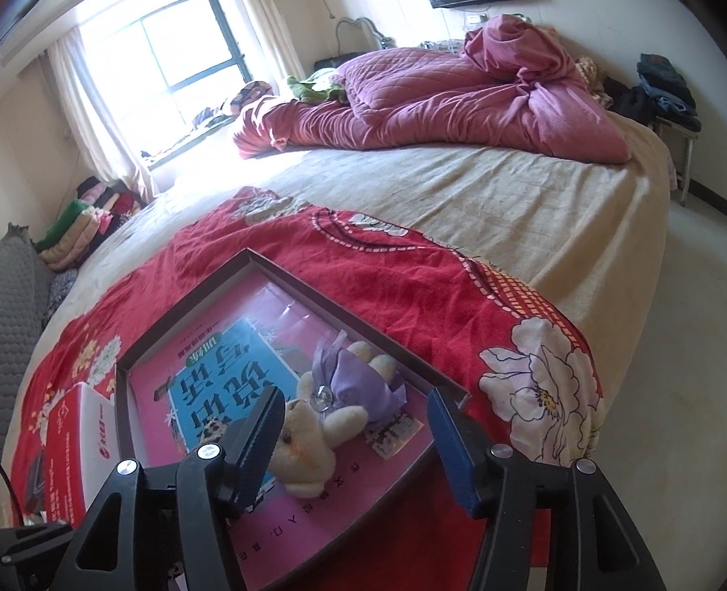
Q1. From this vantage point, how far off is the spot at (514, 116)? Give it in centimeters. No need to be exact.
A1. 42

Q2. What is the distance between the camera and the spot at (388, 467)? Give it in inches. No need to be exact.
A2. 6

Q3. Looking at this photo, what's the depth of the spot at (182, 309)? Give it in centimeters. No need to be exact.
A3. 31

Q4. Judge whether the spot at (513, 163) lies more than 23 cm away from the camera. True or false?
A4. true

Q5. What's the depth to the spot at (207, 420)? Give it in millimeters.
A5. 206

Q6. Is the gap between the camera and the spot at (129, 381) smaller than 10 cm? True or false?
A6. false

